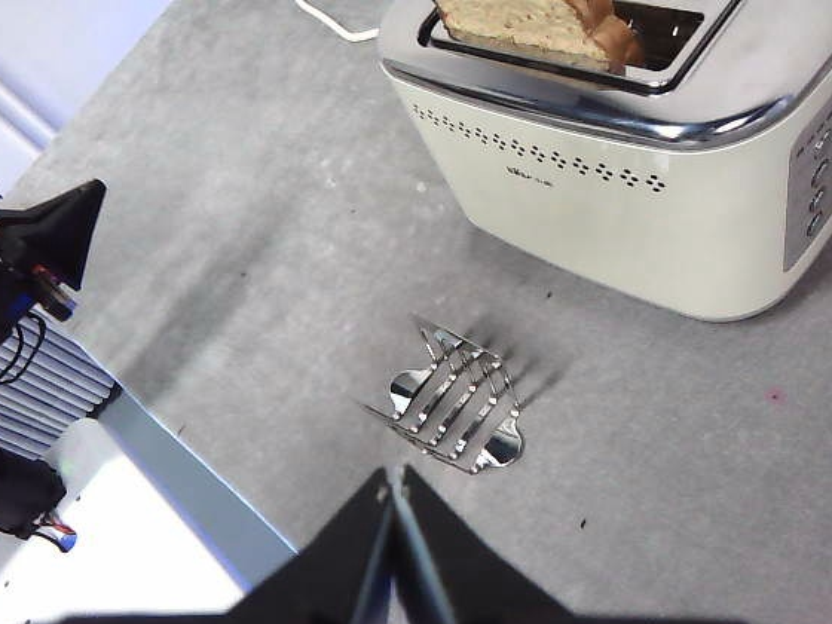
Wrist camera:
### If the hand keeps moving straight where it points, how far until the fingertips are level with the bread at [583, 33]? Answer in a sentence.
Projected onto the approach axis, the distance from the fingertips to the bread at [583, 33] comes to 0.238 meters.

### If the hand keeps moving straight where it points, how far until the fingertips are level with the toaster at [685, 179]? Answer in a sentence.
Projected onto the approach axis, the distance from the fingertips to the toaster at [685, 179] comes to 0.209 meters.

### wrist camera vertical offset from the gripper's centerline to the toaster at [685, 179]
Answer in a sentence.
According to the wrist camera, the toaster at [685, 179] sits relative to the claw's center line at 0.036 meters up.

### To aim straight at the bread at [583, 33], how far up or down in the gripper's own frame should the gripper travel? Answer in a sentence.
Relative to where the jaws point in the wrist view, the bread at [583, 33] is 0.098 meters up.

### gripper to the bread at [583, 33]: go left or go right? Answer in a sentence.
Horizontally, the bread at [583, 33] is offset from the gripper to the right.

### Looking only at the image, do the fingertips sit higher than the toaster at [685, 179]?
No.

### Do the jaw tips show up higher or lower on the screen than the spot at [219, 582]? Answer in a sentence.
In the photo, the jaw tips appear higher than the spot at [219, 582].

